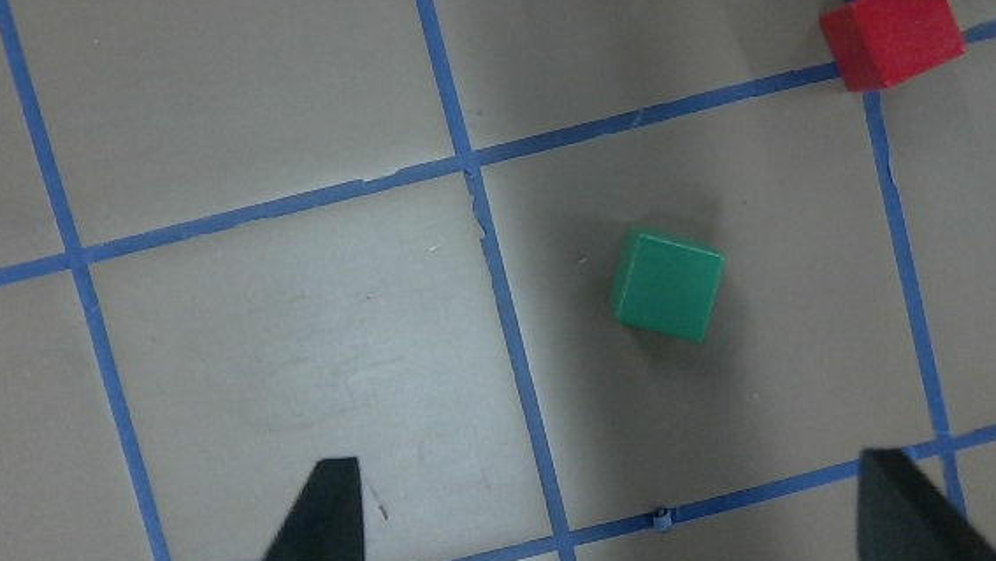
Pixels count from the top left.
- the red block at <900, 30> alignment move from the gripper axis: Right 17.4 cm / up 10.4 cm.
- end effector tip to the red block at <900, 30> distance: 34.8 cm.
